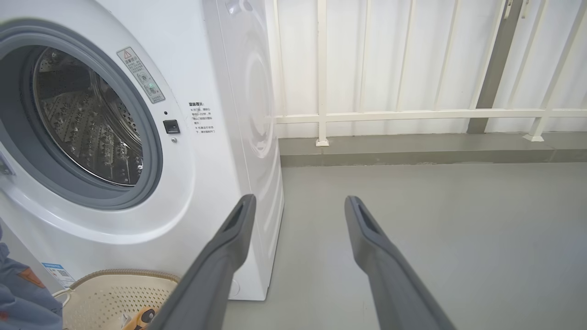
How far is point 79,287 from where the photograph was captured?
1.577 ft

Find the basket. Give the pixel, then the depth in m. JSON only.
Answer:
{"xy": [115, 289], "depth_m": 0.517}

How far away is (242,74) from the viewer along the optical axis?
0.396 m

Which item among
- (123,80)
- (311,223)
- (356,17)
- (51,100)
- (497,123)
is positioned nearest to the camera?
(123,80)

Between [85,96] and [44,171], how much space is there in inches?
9.95

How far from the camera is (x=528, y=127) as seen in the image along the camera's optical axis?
1.174m

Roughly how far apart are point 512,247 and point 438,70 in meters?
0.828

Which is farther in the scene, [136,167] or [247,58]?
[136,167]

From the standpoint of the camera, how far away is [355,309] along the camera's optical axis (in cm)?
52.4

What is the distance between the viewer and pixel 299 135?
4.249ft

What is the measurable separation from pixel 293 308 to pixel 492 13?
4.625 ft

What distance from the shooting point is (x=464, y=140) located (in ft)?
3.877

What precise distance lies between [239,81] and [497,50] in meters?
1.264

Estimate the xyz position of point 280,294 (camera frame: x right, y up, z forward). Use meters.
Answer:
(-0.033, -0.330, 0.572)

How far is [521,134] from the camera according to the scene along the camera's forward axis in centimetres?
119.0

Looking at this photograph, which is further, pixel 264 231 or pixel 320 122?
pixel 320 122

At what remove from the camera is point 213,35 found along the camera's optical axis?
295mm

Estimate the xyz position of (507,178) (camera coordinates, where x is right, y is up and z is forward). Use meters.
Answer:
(0.915, -0.054, 0.934)
